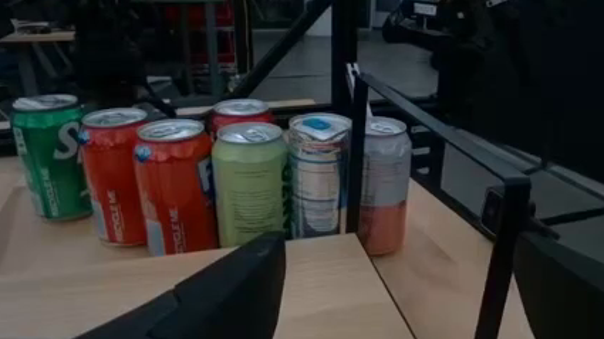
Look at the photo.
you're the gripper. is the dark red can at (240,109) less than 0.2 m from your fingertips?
no
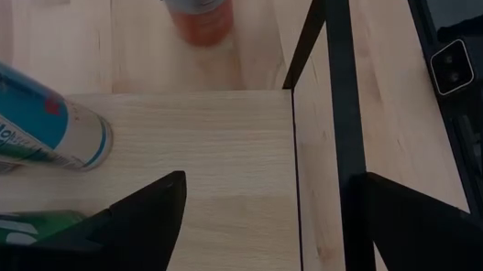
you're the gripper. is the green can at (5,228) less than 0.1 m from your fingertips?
no
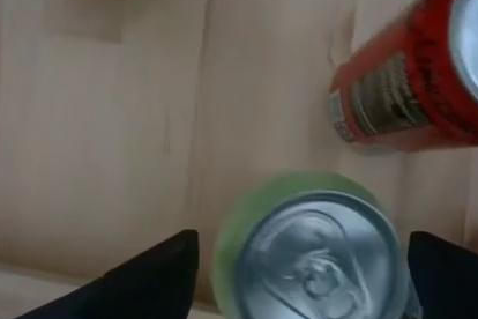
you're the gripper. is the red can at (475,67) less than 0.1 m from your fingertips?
yes
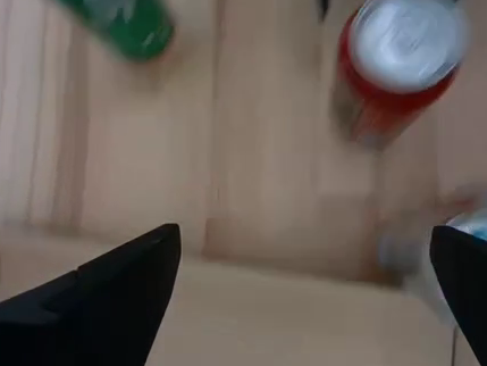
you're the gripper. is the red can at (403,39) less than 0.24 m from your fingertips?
yes
